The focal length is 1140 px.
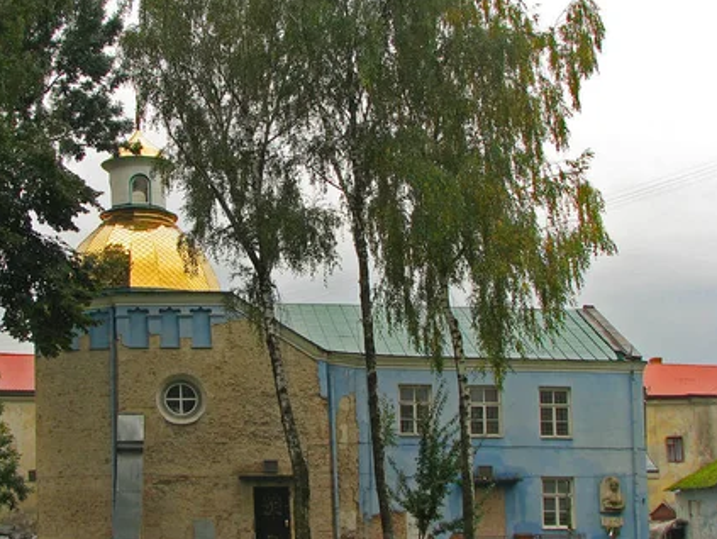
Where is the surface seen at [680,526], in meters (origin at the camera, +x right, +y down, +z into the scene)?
(11.70, 9.33, 41.77)

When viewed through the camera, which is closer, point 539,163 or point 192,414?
point 539,163

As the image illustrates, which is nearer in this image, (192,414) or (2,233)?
(2,233)

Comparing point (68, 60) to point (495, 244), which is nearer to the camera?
point (495, 244)

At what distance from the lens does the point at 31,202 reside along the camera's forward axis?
2143cm

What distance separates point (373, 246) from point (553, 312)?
379 centimetres

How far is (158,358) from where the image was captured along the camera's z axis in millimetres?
30057

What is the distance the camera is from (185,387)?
30.3 meters

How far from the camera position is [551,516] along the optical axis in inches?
1319

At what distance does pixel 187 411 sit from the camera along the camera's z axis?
99.0 ft

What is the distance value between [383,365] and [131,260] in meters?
7.84

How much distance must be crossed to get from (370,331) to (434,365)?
158cm

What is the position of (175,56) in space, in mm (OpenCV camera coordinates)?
(-3646, -4237, 22654)

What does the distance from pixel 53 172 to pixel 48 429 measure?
37.1 ft

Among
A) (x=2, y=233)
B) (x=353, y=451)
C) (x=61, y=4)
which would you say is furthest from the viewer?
(x=353, y=451)

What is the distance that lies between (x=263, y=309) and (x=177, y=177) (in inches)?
127

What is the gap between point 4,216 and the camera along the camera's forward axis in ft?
68.6

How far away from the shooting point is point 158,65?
2303 cm

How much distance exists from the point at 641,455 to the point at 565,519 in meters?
3.12

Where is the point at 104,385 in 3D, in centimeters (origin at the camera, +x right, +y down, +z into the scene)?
(-672, 307, 3000)

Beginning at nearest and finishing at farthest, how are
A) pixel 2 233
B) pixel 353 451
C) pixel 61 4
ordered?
pixel 2 233 < pixel 61 4 < pixel 353 451

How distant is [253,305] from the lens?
23.2 meters

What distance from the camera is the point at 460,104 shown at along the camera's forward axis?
22.0 m
